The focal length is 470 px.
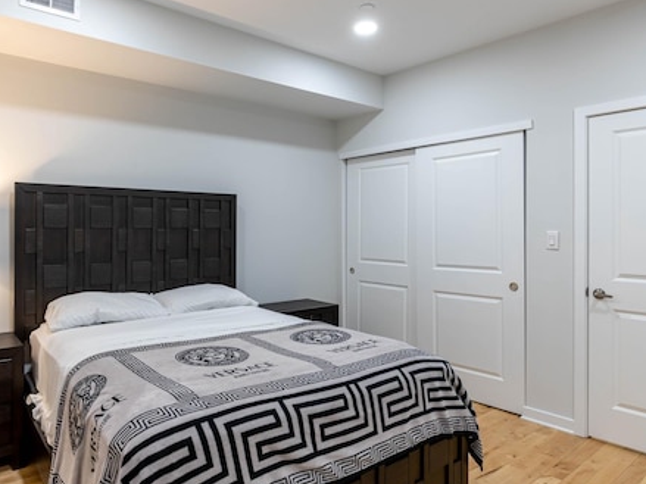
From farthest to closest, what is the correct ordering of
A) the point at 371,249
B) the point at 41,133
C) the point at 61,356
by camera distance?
1. the point at 371,249
2. the point at 41,133
3. the point at 61,356

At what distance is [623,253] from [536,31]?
5.10 feet

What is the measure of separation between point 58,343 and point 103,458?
111 centimetres

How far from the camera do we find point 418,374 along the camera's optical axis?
2.13 meters

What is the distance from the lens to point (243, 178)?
3922 millimetres

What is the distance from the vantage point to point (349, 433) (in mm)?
1785

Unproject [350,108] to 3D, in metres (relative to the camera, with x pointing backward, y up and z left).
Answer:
(-4.15, 1.17, -0.23)

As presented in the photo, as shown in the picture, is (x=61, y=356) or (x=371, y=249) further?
(x=371, y=249)

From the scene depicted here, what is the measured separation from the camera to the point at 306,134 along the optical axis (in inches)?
172

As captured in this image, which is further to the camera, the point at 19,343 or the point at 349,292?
the point at 349,292

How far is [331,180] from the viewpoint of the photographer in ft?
15.1

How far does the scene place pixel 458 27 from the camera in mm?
3189

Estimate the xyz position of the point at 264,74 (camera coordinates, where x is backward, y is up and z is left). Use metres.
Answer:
(-3.32, 1.19, 0.42)

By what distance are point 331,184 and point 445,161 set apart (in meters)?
1.20

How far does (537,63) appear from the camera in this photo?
3.26 metres

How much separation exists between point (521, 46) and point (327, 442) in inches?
116

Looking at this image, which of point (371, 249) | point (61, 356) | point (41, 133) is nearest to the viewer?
point (61, 356)

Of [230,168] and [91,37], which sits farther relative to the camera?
[230,168]

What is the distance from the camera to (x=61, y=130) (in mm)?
2968

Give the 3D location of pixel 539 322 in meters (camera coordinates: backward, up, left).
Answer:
(-3.31, -0.54, -1.43)

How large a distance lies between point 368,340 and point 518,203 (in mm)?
1646

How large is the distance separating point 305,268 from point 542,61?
2.47 meters

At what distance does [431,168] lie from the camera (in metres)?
3.87
